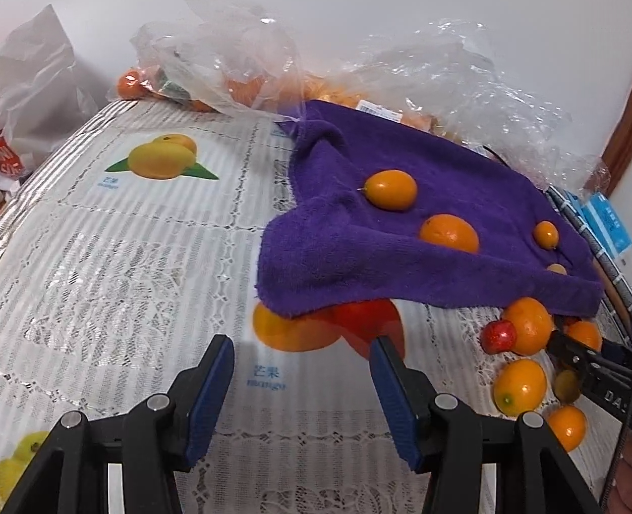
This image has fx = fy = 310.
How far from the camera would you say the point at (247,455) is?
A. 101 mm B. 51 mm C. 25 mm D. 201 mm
A
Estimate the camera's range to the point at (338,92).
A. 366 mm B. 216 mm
A
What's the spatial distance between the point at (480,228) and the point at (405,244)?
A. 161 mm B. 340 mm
A
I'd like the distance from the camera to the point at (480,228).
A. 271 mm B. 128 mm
A
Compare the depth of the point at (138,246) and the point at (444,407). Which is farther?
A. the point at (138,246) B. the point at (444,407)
A
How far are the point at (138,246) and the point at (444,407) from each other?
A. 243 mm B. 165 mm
B
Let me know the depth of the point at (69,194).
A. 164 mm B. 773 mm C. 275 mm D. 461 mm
A
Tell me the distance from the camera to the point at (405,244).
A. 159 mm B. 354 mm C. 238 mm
A
